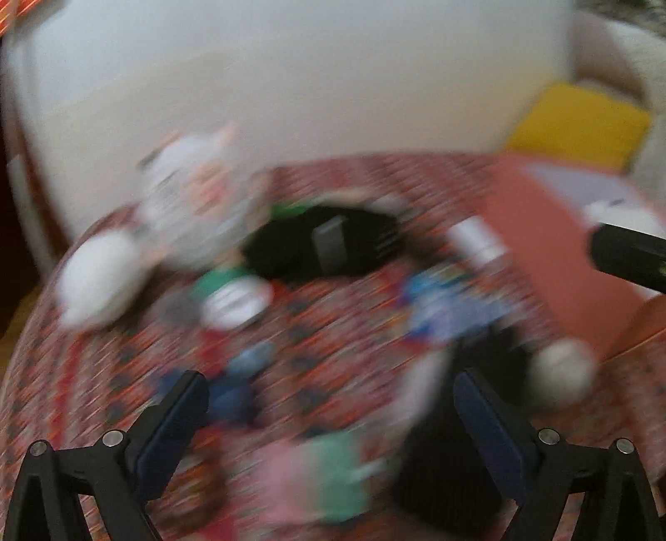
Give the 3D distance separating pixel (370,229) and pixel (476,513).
307 millimetres
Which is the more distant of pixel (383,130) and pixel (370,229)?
pixel (383,130)
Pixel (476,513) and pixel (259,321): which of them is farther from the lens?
pixel (259,321)
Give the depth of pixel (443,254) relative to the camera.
391 millimetres
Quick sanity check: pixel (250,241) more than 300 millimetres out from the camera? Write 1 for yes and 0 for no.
1
